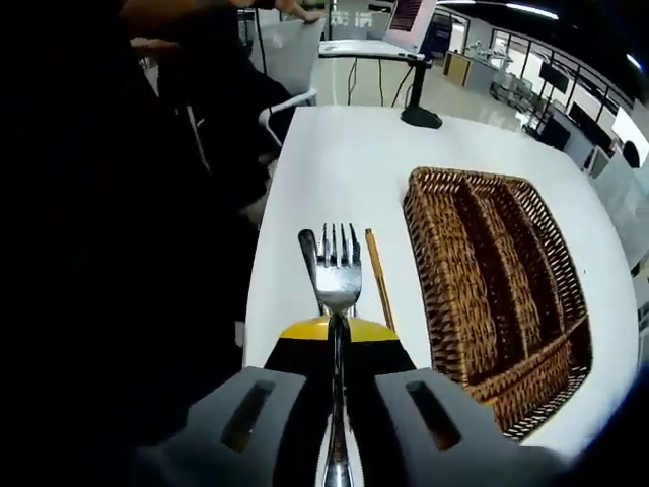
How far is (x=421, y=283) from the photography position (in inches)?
8.41

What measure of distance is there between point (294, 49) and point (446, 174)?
0.838m

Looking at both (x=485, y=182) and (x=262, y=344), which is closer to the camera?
(x=262, y=344)

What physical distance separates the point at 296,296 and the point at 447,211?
0.227 meters

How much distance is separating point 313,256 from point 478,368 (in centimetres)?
22.2

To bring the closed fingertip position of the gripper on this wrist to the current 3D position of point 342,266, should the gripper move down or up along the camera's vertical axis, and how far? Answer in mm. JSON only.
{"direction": "up", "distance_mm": 29}

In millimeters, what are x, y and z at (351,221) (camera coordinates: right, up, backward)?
(20, 5, -263)

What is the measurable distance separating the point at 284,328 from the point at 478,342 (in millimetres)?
202

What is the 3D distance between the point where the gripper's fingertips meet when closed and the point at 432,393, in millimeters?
84

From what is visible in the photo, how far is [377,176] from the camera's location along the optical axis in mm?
317

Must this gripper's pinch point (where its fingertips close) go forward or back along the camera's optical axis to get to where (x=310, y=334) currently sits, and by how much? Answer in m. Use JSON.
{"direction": "back", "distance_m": 0.039}

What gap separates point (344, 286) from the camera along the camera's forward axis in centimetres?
13.2

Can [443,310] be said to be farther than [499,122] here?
No

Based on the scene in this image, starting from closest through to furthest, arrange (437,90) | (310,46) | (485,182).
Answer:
(485,182) < (310,46) < (437,90)

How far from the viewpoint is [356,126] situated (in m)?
0.416

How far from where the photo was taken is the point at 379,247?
0.242m

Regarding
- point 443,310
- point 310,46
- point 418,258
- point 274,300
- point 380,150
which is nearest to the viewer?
point 443,310

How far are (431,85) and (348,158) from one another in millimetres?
4239

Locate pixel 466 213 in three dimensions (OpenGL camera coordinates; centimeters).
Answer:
(17.7, 1.7, -24.9)

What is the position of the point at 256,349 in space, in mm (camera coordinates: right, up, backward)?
(-75, -117, -168)

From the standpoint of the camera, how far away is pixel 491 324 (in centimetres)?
17.3

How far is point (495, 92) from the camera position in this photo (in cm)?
308.7

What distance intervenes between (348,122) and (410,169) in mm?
190

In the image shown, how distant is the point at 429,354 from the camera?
166 mm

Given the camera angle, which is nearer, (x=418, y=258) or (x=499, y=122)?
(x=418, y=258)

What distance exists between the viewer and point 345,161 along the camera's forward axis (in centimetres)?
33.7

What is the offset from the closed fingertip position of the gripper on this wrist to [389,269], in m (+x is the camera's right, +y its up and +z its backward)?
(0.048, 0.008, -0.097)
